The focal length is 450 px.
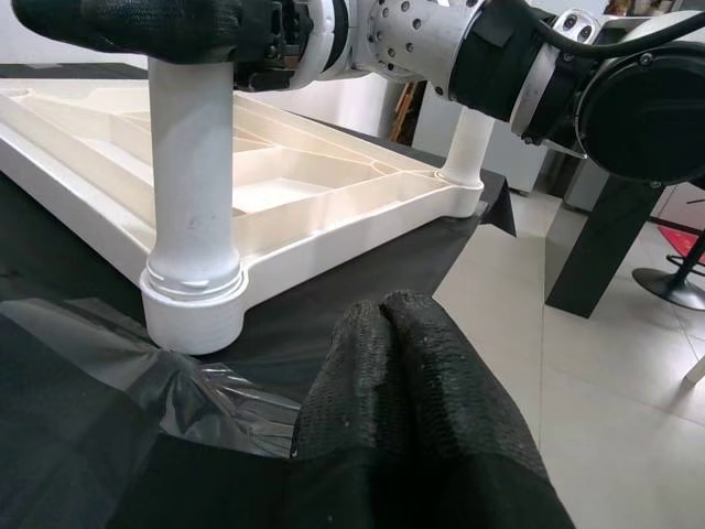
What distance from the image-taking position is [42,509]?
15.5 centimetres

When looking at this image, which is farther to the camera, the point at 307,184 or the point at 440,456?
the point at 307,184

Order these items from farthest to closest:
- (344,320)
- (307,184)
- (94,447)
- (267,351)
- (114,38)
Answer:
(307,184) → (267,351) → (94,447) → (114,38) → (344,320)

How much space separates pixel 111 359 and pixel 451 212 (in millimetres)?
354

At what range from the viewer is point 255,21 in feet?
0.567

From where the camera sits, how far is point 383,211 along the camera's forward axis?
0.377m

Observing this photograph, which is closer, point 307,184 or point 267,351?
point 267,351

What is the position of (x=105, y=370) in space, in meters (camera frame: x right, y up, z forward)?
(-0.116, -0.050, 0.208)

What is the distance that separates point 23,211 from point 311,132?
0.307 m

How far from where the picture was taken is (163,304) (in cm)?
21.8

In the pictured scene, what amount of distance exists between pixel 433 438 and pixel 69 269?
0.914 feet

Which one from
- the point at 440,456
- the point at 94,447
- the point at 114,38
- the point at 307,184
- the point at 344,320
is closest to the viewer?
the point at 440,456

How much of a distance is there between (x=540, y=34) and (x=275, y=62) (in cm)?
12.5

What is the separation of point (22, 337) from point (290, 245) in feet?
0.489

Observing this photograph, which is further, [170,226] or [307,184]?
[307,184]

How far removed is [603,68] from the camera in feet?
0.659

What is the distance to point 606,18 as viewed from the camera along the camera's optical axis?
216mm

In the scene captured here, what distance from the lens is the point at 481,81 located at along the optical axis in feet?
0.765

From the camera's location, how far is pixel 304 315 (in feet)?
0.932

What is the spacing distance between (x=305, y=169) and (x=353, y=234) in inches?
6.38

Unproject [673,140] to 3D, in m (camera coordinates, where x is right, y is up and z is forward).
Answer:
(0.139, 0.054, 0.197)

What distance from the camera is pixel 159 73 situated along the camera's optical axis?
177mm

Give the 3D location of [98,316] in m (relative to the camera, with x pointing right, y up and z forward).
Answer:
(-0.136, -0.028, 0.238)
